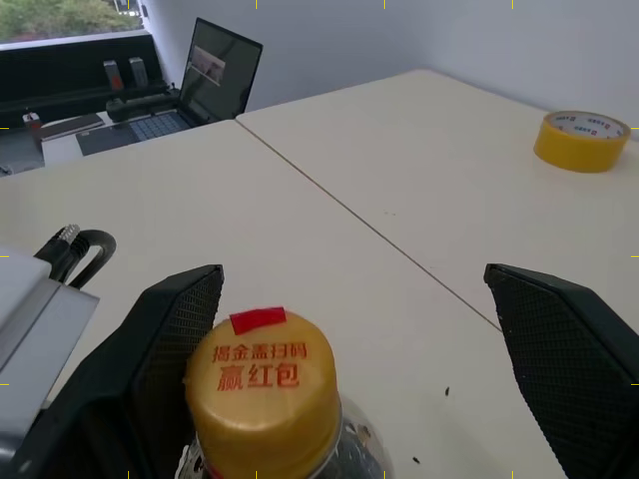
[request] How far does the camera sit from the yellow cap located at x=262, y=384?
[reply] 72 millimetres.
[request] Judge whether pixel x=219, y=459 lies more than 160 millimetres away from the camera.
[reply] No.
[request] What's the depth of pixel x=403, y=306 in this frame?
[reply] 295 millimetres.
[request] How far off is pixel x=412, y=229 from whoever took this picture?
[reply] 368 millimetres.
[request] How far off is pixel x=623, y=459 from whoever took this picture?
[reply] 62 millimetres.
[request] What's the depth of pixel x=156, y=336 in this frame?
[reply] 64 millimetres.
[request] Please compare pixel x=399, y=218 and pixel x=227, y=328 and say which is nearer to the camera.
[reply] Pixel x=227, y=328.
